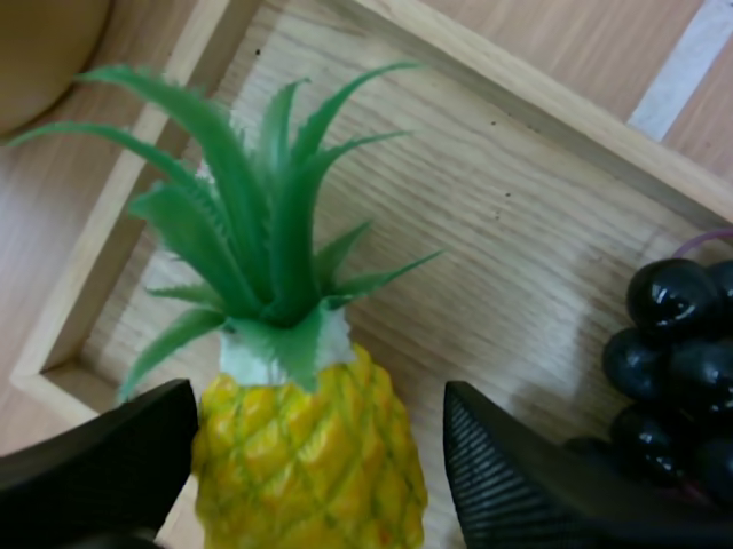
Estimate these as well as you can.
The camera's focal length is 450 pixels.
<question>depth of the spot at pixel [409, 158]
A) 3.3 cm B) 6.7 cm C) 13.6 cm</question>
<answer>C)</answer>
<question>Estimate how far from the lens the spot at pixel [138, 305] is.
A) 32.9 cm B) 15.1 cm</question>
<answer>B)</answer>
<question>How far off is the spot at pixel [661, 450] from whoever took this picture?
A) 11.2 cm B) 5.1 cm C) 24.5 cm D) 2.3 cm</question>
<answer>A)</answer>
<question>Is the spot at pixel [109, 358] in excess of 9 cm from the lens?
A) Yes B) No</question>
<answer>A)</answer>
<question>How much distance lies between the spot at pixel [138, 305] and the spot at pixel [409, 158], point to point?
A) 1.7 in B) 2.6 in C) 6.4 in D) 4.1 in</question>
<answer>D)</answer>
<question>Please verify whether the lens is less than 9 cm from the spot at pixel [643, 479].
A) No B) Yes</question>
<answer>A)</answer>
